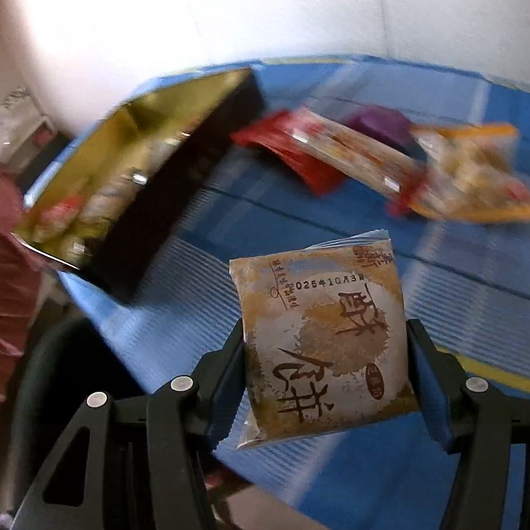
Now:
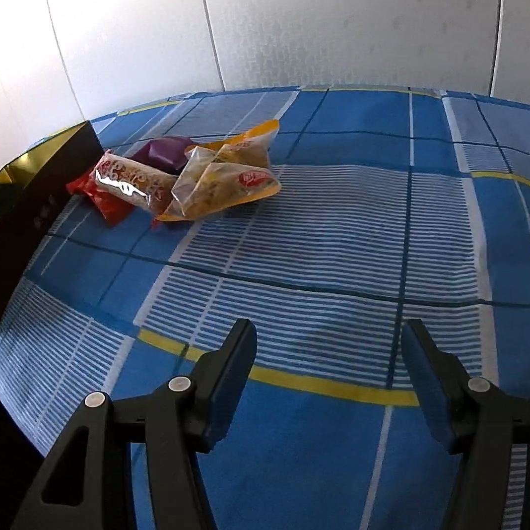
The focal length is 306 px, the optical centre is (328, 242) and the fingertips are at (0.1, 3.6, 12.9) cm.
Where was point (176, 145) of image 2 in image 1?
[396, 121]
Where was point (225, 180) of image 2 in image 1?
[496, 188]
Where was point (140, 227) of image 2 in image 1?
[360, 206]
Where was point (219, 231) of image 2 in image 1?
[468, 234]
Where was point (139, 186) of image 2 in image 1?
[374, 164]
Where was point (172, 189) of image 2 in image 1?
[427, 179]
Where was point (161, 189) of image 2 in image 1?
[406, 174]
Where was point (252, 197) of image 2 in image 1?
[522, 213]
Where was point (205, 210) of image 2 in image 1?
[469, 213]
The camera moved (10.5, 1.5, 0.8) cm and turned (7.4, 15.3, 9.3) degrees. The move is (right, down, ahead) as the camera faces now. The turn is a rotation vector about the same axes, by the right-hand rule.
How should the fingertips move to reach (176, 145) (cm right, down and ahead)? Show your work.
Same point in image 1: (396, 121)
Lens distortion: too large to triangulate
Depth by eye ≈ 22.2 cm
Right of the camera ≈ -12.7 cm
Down from the camera ≈ -8.1 cm
Offset = (right, down, depth) - fingertips = (-12.7, -8.1, 22.2) - (0.1, 3.6, 12.9) = (-12.8, -11.7, 9.3) cm
Is that point where the fingertips would close? no
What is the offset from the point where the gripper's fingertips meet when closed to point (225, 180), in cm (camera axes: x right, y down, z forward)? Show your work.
Same point in image 1: (496, 188)
Lens distortion: too large to triangulate
Depth by eye ≈ 16.6 cm
Right of the camera ≈ -5.9 cm
Down from the camera ≈ -3.6 cm
Offset = (right, down, depth) - fingertips = (-5.9, -3.6, 16.6) - (0.1, 3.6, 12.9) = (-6.0, -7.2, 3.7) cm
Is that point where the fingertips would close? no
